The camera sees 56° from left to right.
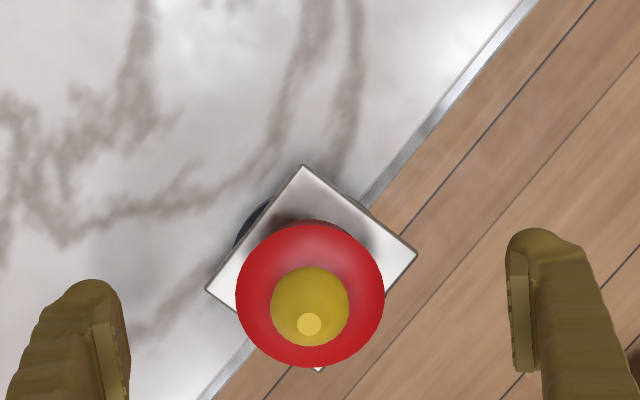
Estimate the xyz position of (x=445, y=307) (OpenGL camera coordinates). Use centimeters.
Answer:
(25.4, -21.8, -123.3)

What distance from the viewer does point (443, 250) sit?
3.975 ft

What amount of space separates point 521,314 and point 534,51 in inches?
41.80

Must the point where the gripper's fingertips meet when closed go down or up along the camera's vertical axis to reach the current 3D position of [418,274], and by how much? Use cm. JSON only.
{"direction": "down", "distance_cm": 11.0}

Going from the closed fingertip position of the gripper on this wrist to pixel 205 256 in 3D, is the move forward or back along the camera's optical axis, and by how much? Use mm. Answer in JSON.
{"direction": "forward", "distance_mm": 41}

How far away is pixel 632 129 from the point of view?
117.0 centimetres

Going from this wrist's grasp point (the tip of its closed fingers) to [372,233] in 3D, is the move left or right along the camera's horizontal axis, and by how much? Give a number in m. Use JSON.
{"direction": "right", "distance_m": 0.024}

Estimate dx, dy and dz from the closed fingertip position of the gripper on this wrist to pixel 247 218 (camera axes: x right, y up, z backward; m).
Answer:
(-0.029, 0.031, -0.031)

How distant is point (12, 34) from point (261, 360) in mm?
1075

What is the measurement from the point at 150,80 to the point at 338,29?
0.270ft

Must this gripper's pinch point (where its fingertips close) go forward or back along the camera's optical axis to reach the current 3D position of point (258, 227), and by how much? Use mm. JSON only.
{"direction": "forward", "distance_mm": 24}

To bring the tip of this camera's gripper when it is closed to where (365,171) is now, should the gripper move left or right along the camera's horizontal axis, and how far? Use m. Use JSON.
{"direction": "right", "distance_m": 0.022}

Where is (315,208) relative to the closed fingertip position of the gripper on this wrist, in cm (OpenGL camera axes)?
(0.0, 3.6, -2.3)

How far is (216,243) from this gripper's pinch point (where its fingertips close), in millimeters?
63

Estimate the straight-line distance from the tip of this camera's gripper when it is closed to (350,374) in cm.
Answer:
107.8

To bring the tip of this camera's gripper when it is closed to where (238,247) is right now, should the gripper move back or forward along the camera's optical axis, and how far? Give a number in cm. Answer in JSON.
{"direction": "forward", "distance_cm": 2.6}

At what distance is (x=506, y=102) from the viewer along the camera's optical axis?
1.160m

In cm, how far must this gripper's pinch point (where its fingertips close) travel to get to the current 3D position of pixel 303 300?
2.7

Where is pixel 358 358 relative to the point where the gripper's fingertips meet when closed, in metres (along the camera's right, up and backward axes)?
(0.081, -0.287, -1.021)

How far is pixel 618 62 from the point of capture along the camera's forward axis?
45.19 inches
